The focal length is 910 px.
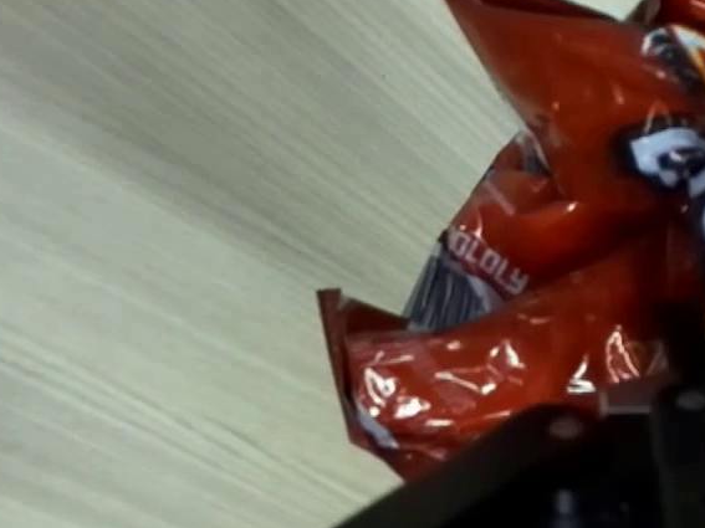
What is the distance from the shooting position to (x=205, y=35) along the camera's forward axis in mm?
338

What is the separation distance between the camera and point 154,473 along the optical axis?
1.405ft

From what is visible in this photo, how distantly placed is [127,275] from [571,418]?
0.28 m

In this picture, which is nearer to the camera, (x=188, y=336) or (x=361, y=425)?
(x=361, y=425)

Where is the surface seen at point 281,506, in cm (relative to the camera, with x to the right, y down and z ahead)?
(-3.3, 11.7, 45.4)

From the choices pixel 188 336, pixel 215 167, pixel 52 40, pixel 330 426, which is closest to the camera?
pixel 52 40

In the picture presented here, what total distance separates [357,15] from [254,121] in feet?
0.18

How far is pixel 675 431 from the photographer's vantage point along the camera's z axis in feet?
0.37

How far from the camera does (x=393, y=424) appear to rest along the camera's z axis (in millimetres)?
155

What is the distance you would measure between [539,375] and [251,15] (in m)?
0.23

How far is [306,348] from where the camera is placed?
41.3cm

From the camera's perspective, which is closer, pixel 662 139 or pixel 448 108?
pixel 662 139

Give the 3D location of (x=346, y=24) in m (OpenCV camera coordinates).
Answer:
(-0.001, -0.089, 0.345)

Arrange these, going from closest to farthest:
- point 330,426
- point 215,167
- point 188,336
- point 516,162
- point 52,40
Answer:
point 516,162, point 52,40, point 215,167, point 188,336, point 330,426

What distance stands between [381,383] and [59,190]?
0.23 meters

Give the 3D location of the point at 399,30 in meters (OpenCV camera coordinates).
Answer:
(0.018, -0.089, 0.349)

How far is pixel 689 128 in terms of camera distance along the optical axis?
13.7cm

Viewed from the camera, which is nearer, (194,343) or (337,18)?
(337,18)

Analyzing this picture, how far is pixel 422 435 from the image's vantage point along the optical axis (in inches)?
6.09

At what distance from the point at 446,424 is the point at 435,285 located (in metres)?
0.03

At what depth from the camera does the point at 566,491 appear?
11.4 centimetres

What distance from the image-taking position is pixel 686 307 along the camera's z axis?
0.14 meters

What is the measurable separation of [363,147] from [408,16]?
0.06 meters
